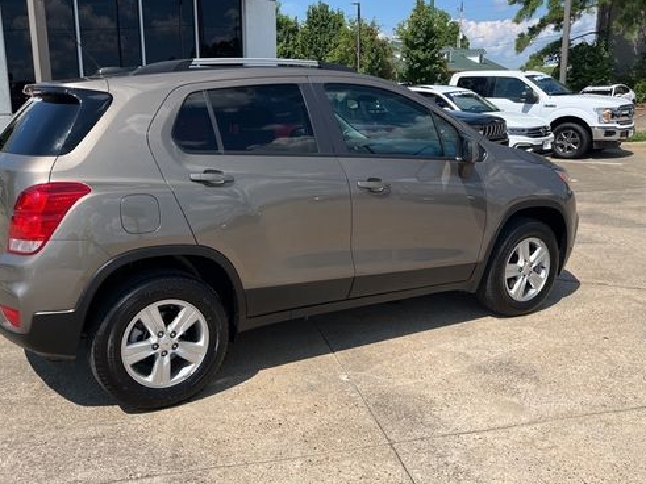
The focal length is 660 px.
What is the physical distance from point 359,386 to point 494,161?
1.89 m

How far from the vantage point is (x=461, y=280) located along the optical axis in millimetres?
4695

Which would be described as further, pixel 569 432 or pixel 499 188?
pixel 499 188

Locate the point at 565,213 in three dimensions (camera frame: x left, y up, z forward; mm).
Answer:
(-1808, 213, 5066)

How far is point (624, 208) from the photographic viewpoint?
928 centimetres

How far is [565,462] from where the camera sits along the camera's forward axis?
10.3 ft

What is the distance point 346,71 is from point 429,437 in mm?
2293

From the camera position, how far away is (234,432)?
3365 mm

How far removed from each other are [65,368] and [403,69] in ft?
107

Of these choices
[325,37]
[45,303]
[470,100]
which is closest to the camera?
[45,303]

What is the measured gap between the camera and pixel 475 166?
15.0ft

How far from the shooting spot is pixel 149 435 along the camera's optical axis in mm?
3320

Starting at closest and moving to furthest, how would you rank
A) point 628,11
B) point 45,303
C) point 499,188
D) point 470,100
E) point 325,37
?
1. point 45,303
2. point 499,188
3. point 470,100
4. point 628,11
5. point 325,37

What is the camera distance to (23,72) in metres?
11.1

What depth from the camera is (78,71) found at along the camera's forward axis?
11.8 meters

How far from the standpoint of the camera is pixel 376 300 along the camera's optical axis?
171 inches

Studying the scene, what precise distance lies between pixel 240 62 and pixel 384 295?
1.74 meters

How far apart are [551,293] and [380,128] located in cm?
229

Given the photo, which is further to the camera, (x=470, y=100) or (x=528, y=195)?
(x=470, y=100)

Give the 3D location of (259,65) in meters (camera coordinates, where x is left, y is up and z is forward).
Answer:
(0.38, 1.07, 3.98)

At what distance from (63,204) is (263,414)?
4.93 ft

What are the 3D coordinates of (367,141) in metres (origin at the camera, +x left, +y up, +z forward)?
(-0.28, 0.64, 4.21)

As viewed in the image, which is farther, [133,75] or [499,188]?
[499,188]
